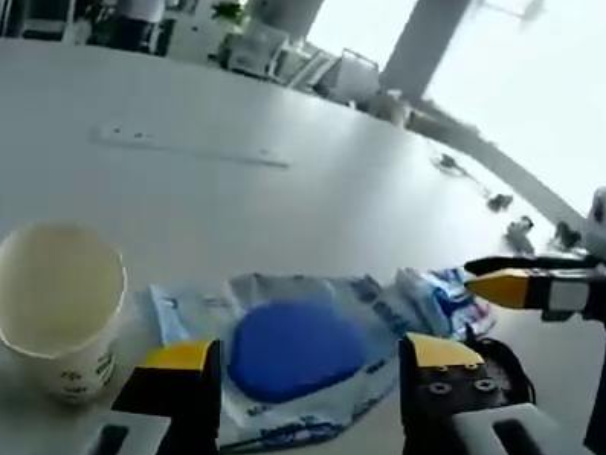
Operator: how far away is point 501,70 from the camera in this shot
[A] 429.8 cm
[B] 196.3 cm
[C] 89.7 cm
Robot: B
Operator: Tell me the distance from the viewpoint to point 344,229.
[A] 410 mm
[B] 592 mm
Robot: A
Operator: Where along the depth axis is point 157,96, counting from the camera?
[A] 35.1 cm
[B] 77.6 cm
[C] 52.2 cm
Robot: C
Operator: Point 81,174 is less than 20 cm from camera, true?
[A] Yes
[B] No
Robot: B
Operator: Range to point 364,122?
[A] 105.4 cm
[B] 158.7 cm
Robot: A
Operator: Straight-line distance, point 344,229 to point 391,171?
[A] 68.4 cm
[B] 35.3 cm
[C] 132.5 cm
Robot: B
